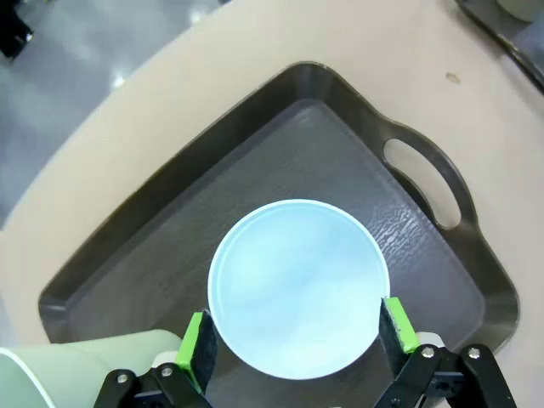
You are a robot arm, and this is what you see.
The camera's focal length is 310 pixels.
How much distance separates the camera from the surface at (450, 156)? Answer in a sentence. I'd say 227 mm.
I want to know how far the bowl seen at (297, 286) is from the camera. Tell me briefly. Close to 189 mm.
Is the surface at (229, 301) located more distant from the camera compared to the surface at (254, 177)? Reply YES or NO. NO.
